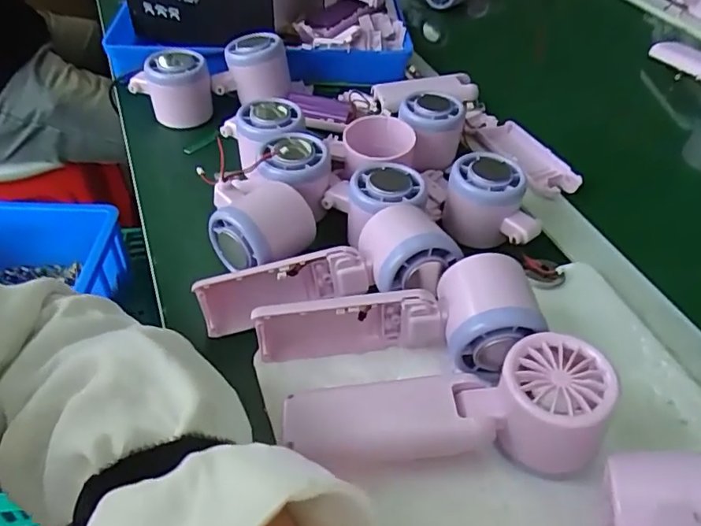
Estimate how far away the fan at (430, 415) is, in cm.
29.1
